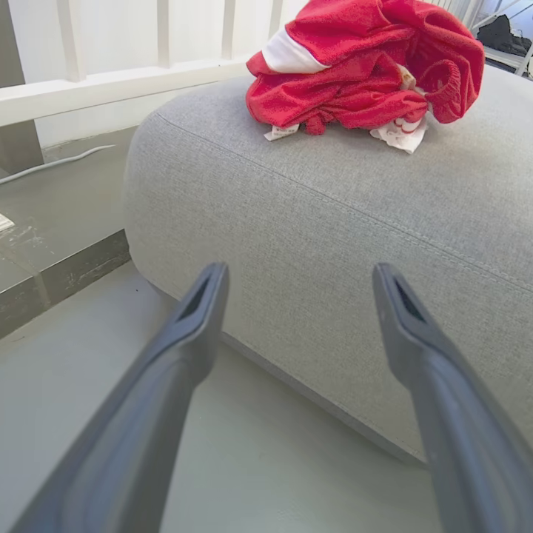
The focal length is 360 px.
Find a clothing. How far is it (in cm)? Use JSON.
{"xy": [363, 74], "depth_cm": 33.1}
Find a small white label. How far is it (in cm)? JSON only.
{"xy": [404, 134], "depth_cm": 35.1}
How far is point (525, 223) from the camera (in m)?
0.305
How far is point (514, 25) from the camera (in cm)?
295.6
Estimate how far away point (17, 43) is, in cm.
63.3
